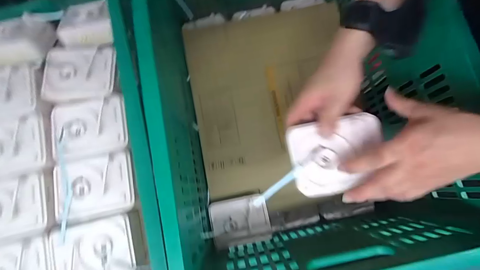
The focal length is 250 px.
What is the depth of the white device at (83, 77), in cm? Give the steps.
Opposite edges: (42, 75), (115, 75)
Actual size ≈ 13.1 cm
Apparent size = 115 - 42 = 73 px
Depth = focal length · actual size / apparent size = 250 · 13.1 / 73 = 44.9 cm
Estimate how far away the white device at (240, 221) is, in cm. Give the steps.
Opposite edges: (211, 227), (268, 215)
Actual size ≈ 12.7 cm
Apparent size = √((268 - 211)² + (227 - 215)²) = 58 px
Depth = focal length · actual size / apparent size = 250 · 12.7 / 58 = 54.7 cm
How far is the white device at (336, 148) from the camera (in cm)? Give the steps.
Opposite edges: (289, 158), (382, 139)
Actual size ≈ 13.0 cm
Apparent size = √((382 - 289)² + (158 - 139)²) = 95 px
Depth = focal length · actual size / apparent size = 250 · 13.0 / 95 = 34.2 cm
